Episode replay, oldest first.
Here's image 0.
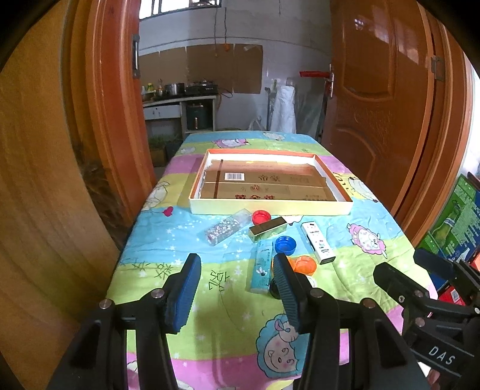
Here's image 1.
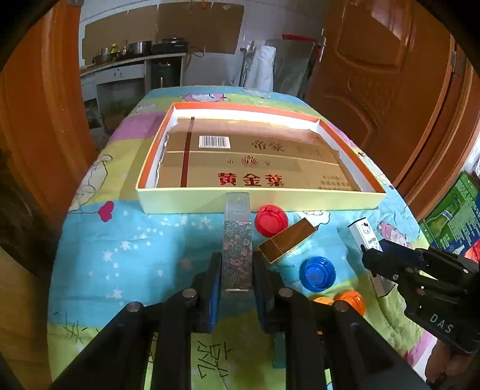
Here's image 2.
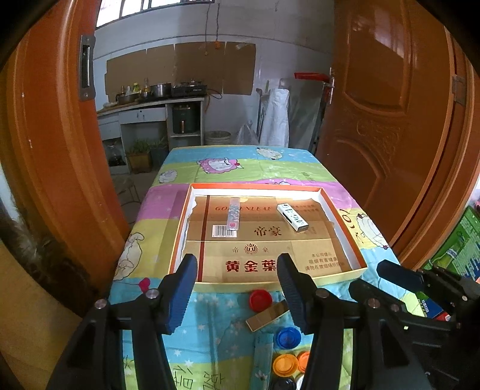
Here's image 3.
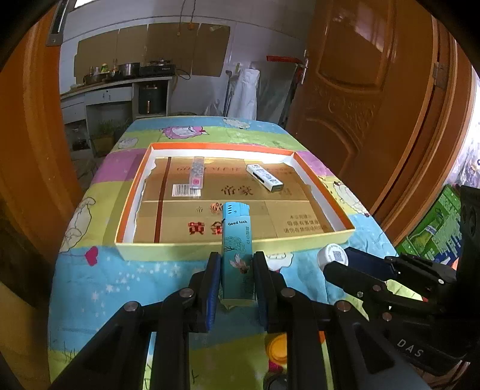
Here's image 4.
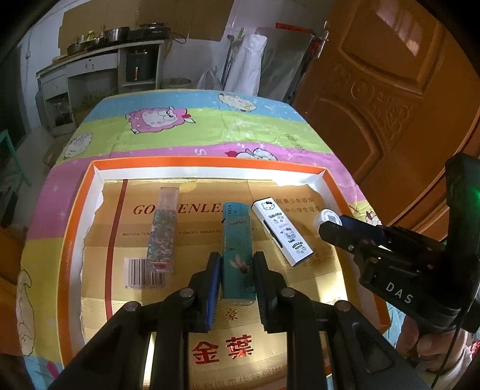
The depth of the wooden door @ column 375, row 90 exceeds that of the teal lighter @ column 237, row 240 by 10.8 inches.
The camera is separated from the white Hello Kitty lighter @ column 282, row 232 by 6.8 inches.
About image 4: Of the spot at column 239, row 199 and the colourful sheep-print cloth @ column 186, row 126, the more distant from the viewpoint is the colourful sheep-print cloth @ column 186, row 126.
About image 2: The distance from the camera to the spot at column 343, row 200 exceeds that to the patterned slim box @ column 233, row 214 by 4.3 inches.
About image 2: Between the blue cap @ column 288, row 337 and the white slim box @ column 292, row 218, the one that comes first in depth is the blue cap.
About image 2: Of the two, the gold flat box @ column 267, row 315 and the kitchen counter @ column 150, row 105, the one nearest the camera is the gold flat box.
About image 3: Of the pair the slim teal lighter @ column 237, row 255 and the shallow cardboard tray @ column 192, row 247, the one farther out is the shallow cardboard tray.
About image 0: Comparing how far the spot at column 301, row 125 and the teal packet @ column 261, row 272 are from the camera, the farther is the spot at column 301, row 125.
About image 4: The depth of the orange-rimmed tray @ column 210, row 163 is 7.7 inches.
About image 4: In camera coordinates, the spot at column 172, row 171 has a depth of 7.5 inches.
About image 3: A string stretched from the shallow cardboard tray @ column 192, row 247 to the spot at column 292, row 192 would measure 8.0 inches.
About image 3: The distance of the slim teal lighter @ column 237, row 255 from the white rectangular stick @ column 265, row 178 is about 7.8 inches.
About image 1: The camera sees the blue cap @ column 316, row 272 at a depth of 5.7 inches.
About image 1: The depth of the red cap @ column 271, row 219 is 6.6 inches.
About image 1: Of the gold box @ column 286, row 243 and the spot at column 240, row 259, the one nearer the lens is the spot at column 240, row 259.
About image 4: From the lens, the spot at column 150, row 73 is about 40.8 inches away.
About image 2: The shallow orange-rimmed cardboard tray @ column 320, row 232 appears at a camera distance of 12.8 inches.
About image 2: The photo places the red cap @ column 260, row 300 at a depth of 8.6 inches.
